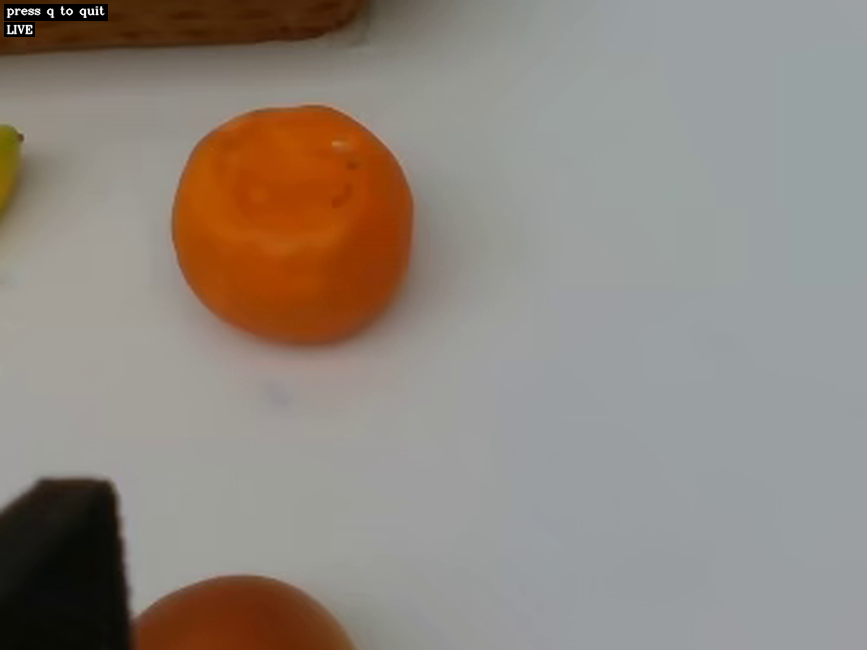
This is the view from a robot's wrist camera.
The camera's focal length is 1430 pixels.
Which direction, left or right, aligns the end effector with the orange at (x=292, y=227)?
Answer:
left
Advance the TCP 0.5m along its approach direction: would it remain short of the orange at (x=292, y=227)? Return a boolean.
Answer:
false
